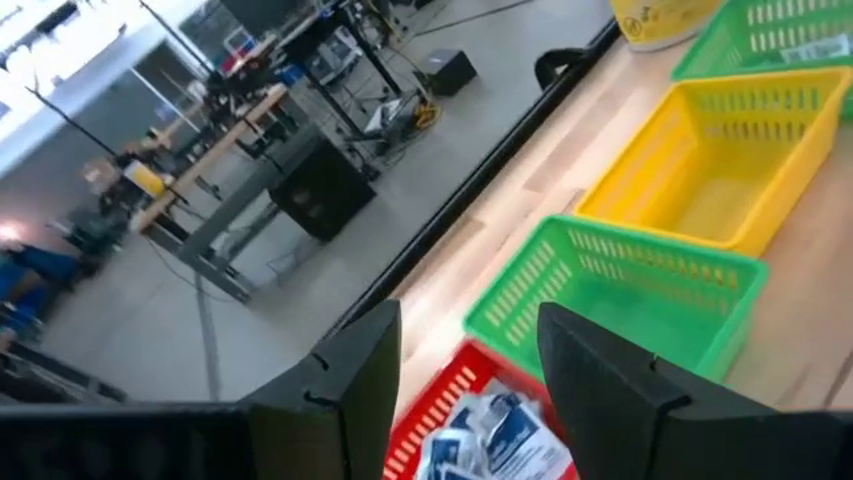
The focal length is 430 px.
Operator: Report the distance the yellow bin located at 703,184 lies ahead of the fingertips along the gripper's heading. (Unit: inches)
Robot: 9.2 inches.
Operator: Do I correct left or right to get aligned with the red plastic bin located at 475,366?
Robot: Right.
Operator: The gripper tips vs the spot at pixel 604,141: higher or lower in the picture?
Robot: Lower.
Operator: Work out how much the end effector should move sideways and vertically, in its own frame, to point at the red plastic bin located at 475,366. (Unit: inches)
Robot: Right by 0.8 inches, down by 5.0 inches.
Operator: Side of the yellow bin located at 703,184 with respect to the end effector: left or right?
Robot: Right.
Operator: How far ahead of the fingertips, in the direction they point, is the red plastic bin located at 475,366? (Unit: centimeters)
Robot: 15.6 centimeters.
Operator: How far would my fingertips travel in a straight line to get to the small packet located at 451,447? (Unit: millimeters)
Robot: 174 millimeters.
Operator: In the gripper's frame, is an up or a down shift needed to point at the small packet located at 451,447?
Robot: Down.
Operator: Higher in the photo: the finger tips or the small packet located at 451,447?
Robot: The finger tips.
